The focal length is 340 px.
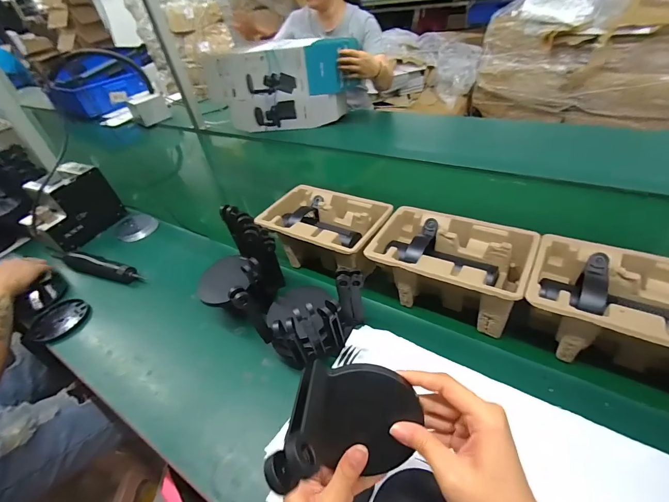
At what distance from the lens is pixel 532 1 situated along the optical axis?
1.53m

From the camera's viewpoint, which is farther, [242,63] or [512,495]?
[242,63]

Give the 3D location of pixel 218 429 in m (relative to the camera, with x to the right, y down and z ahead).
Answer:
(-0.159, 0.243, 0.464)

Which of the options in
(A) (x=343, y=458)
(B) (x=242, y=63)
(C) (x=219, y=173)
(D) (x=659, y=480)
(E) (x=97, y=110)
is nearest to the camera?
(A) (x=343, y=458)

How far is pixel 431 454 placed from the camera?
0.26 metres

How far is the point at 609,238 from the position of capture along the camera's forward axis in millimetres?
1038

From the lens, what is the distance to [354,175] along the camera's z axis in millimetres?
1401

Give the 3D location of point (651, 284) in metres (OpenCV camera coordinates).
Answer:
(0.409, 0.043, 0.441)

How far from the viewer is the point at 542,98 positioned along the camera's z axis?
1.73m

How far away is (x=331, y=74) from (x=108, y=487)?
1.53m

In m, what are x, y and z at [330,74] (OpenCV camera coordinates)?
(-0.015, -0.586, 1.132)

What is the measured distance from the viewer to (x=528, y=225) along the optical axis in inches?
47.58

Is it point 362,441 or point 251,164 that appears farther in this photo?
point 251,164

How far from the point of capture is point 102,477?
1.09m

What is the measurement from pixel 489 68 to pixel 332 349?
6.185 ft

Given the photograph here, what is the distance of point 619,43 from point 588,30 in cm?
14.9

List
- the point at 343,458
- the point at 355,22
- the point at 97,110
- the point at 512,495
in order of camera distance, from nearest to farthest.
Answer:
the point at 512,495
the point at 343,458
the point at 355,22
the point at 97,110

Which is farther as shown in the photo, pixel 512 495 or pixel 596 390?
pixel 596 390

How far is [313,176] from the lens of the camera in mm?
1392

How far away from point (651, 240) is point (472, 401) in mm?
1063

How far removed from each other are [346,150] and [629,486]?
1211 mm

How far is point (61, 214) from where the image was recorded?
0.81 metres

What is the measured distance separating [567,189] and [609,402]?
88.3cm
